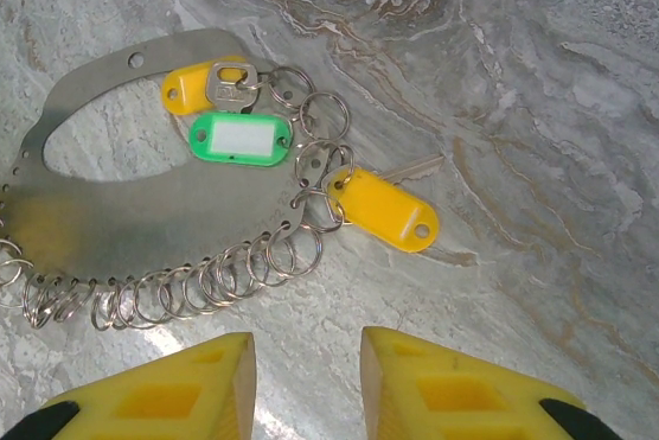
[request] What is the separation between the fingertips and the silver key near [229, 96]?
A: 22 centimeters
B: 15 centimeters
C: 10 centimeters
[reply] B: 15 centimeters
[request] How much reach is still needed along the approach axis to get level with the yellow tag near [379, 206]?
A: 5 centimeters
B: 10 centimeters
[reply] B: 10 centimeters
[request] Looking at the image, how far left or right of the fingertips is the flat-lying green-tagged key near [222, 138]?
A: 4 centimeters to the right
B: 4 centimeters to the left
[reply] B: 4 centimeters to the left
[request] Robot, how far forward along the approach axis is the flat-lying green-tagged key near [222, 138] from your fingertips?
A: 98 centimeters
B: 13 centimeters
C: 25 centimeters
D: 49 centimeters
[reply] B: 13 centimeters
[request] To get my fingers lined up with the yellow tag near [379, 206], which way and how far do I move sideways?
A: 3 centimeters to the left
B: 3 centimeters to the right
[reply] B: 3 centimeters to the right
